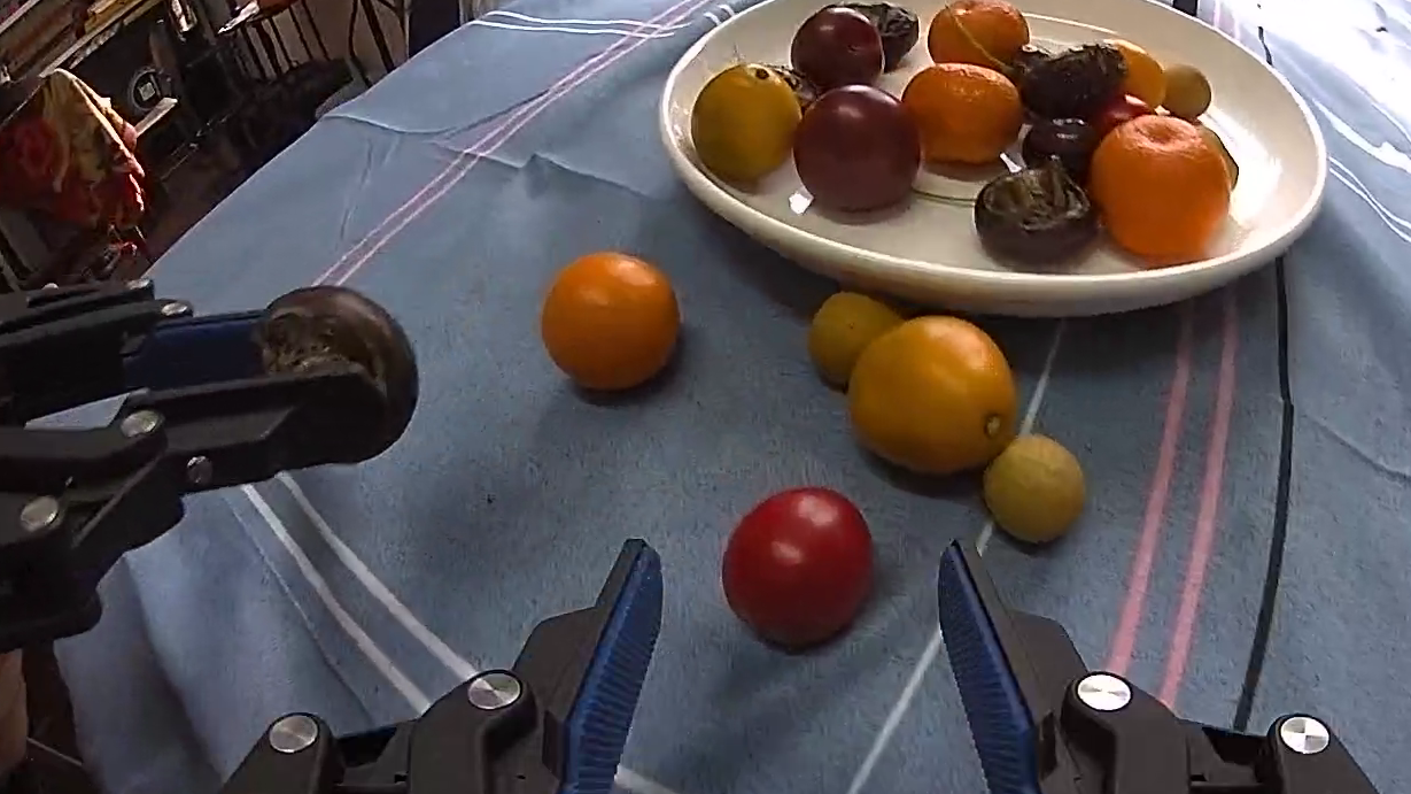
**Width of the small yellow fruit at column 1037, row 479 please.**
approximately 0.9 inches

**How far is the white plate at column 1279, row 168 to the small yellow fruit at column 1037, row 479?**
approximately 6.6 inches

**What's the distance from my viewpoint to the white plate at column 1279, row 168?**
approximately 8.1 inches

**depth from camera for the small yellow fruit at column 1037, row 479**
approximately 5.7 inches

